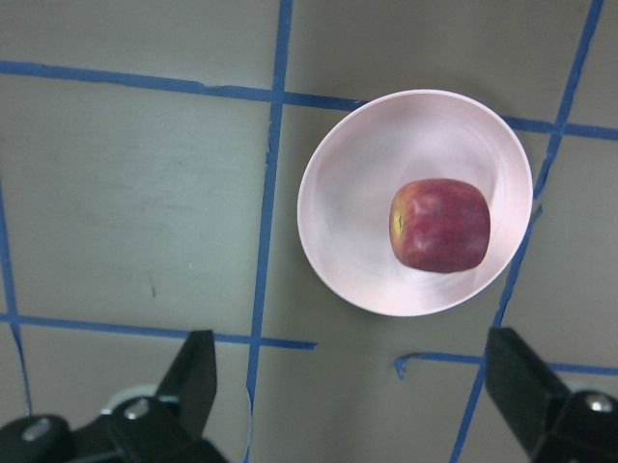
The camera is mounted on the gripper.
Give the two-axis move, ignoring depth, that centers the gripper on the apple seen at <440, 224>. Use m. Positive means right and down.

(+0.073, -0.008)

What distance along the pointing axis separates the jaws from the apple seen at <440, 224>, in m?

0.170

